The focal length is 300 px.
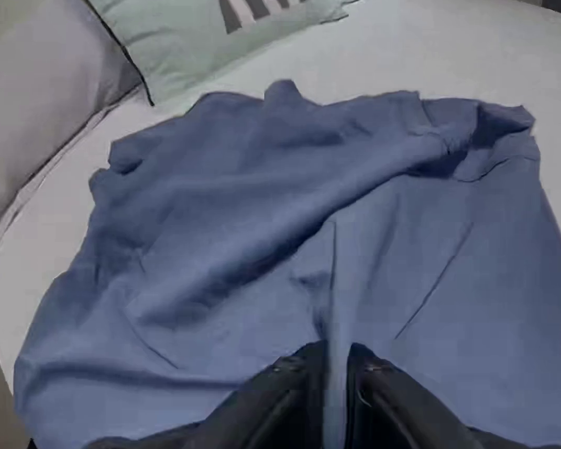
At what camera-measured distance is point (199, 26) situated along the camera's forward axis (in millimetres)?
329

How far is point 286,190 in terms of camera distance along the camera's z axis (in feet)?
0.57

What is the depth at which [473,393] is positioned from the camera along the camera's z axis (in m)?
0.09

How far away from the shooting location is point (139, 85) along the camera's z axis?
0.42 m

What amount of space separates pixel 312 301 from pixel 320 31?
1.570ft

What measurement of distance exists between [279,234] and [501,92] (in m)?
0.29

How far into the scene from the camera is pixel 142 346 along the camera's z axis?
136 mm

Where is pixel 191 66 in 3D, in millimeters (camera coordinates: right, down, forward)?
(-121, -198, 341)

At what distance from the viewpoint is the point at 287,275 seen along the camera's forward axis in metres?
0.15

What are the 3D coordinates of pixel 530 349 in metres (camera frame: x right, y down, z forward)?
(0.112, 0.060, 0.096)

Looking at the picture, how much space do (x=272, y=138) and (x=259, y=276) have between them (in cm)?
10.5

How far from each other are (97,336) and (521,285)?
22.7 centimetres

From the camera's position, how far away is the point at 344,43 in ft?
1.25

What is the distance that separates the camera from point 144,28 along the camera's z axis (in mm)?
303

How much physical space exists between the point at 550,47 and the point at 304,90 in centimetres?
49.5

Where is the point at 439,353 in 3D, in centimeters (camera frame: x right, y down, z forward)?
(6.7, 5.8, 11.0)

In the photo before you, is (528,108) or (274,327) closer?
(274,327)

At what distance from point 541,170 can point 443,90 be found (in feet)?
0.45

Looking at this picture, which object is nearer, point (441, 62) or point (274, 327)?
point (274, 327)

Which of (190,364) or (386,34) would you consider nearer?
(190,364)

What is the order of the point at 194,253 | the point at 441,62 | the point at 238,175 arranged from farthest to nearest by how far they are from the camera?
the point at 441,62 → the point at 238,175 → the point at 194,253

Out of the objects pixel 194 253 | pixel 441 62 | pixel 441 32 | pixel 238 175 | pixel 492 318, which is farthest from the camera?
pixel 441 32

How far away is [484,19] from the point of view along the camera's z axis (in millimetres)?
442
